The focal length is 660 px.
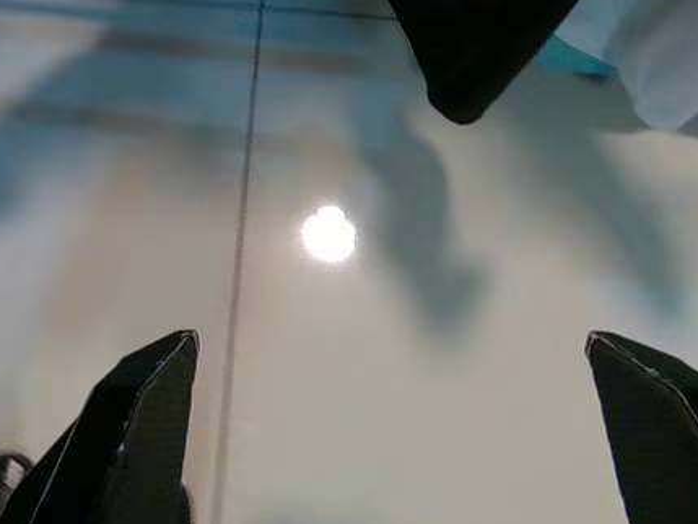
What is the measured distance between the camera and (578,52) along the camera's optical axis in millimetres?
635

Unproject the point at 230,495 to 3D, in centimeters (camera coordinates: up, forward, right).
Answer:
(-23.9, 66.9, -12.3)

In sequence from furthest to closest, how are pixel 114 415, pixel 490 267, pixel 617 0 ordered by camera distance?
pixel 490 267 > pixel 617 0 > pixel 114 415

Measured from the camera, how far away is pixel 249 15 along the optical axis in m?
0.759

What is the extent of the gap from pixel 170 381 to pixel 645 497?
0.072 m

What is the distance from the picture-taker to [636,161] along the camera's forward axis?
0.782 metres

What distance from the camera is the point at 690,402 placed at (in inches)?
3.39

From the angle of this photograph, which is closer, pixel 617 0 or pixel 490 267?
pixel 617 0

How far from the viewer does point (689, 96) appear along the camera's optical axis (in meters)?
0.532

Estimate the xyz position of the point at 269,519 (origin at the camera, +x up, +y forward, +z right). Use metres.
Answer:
(-0.265, 0.672, -0.083)

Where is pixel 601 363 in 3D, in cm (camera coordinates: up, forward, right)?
(-1.8, 11.5, 4.4)

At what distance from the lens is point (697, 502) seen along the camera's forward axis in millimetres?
81

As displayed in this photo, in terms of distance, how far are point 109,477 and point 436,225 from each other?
68.0 cm

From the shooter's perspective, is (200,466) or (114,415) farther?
(200,466)

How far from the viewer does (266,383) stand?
695 millimetres

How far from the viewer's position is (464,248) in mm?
735

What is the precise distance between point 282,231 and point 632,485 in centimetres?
63.2

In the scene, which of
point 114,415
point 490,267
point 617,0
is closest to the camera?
point 114,415

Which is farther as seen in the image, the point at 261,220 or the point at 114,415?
the point at 261,220

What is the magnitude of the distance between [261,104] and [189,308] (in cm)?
24.4

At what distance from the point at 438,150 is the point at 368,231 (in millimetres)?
128

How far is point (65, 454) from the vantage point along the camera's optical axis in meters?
0.078
